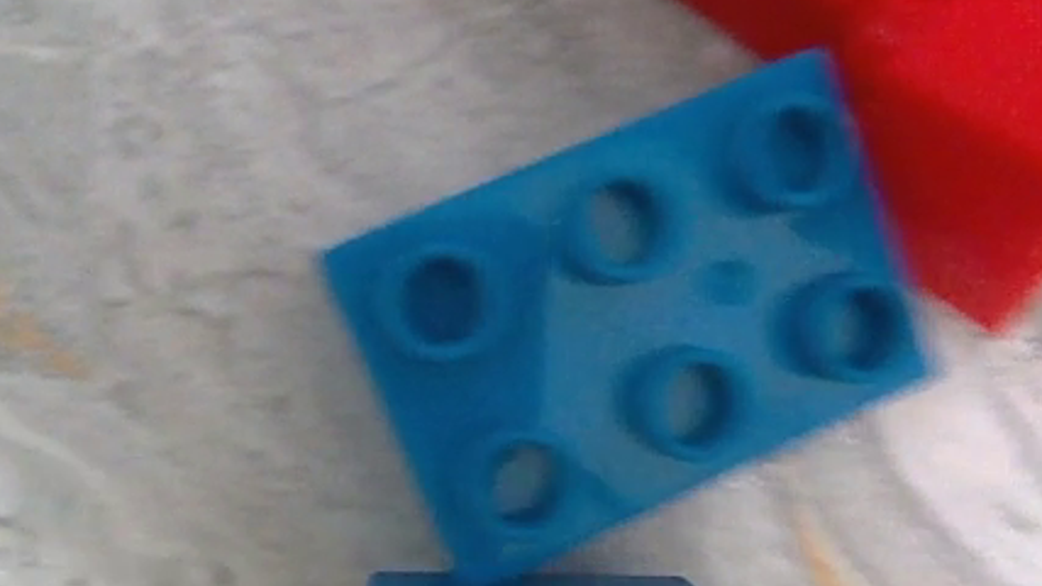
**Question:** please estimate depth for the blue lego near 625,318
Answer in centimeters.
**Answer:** 8.2 cm

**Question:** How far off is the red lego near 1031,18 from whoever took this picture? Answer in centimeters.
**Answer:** 7.4 cm

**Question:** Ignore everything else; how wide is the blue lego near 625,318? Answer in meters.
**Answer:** 0.031 m

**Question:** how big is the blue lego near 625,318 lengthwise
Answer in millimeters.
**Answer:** 47 mm

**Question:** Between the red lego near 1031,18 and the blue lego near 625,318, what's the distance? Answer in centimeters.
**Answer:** 3.9 cm

